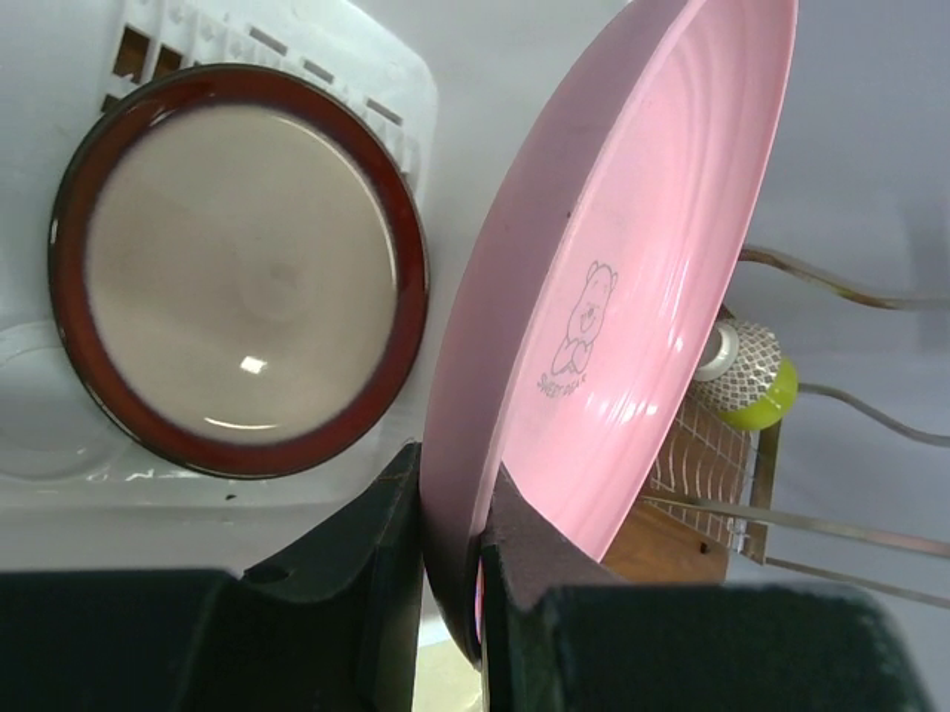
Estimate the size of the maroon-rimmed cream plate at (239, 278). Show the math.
Actual size ~ 19.5 cm
Opposite edges: (238, 66), (238, 478)
Size in pixels = 478 - 66 = 412 px
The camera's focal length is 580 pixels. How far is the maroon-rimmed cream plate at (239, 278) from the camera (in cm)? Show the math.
Distance = focal length * actual size / size in pixels = 580 * 19.5 / 412 = 27.5 cm
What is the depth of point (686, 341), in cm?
24.6
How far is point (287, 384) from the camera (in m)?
0.309
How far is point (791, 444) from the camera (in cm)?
98.9
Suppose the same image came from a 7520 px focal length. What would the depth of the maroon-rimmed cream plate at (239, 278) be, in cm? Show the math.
Distance = focal length * actual size / size in pixels = 7520 * 19.5 / 412 = 355.9 cm
